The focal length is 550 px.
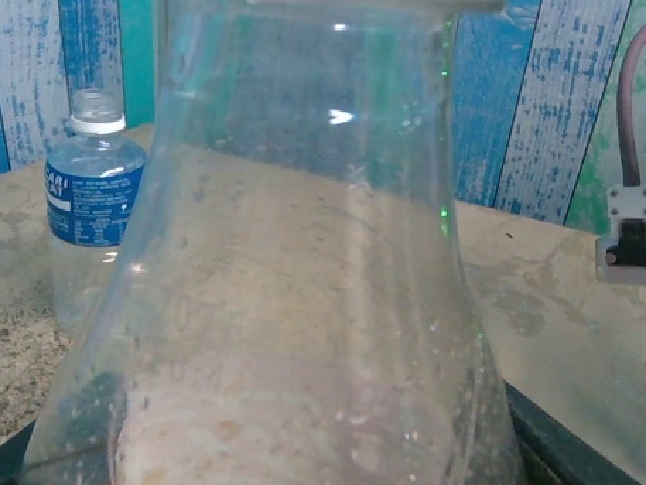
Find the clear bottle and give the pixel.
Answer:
(301,291)

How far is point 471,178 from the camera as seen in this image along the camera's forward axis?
683mm

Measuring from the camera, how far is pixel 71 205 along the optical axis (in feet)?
1.018

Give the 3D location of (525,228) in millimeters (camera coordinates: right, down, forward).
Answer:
(209, -15, 587)

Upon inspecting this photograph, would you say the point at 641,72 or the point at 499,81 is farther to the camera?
the point at 499,81

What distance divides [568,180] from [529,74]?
12.9 cm

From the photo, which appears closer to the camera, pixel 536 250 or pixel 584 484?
pixel 584 484

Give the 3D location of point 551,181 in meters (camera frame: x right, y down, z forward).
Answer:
(0.262, -0.071, 0.647)

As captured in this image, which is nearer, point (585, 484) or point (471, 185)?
point (585, 484)

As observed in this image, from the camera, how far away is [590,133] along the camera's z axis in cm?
60.8

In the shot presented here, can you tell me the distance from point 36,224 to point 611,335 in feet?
1.600

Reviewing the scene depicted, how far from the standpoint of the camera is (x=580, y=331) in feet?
1.414

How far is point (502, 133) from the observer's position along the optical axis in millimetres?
646

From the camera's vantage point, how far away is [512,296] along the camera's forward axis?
465 millimetres

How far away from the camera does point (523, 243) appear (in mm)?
553

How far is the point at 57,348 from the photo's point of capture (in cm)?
34.9

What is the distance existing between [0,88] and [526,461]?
0.641m

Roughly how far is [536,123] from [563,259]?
0.176m
